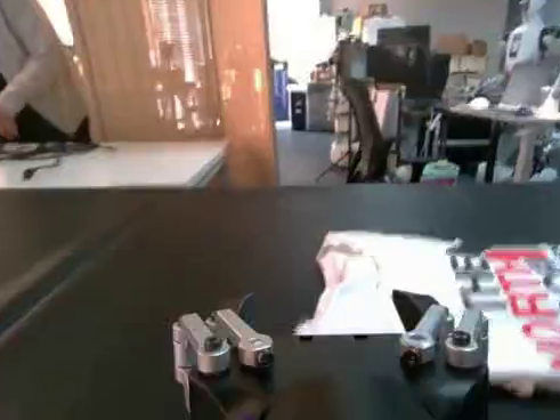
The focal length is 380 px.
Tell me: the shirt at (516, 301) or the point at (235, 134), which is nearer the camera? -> the shirt at (516, 301)
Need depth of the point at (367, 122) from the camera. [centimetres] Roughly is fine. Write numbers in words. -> one hundred seventy centimetres
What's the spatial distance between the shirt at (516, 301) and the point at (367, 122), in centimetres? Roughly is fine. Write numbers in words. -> one hundred forty-nine centimetres
